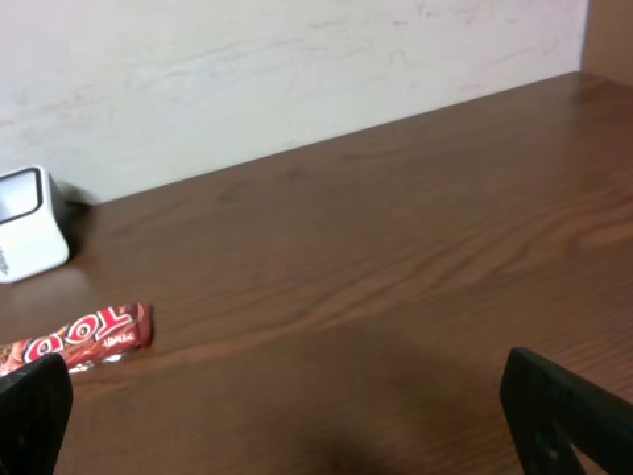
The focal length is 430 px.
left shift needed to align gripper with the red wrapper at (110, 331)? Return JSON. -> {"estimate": true}
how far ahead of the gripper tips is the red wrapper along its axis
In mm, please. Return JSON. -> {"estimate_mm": 204}
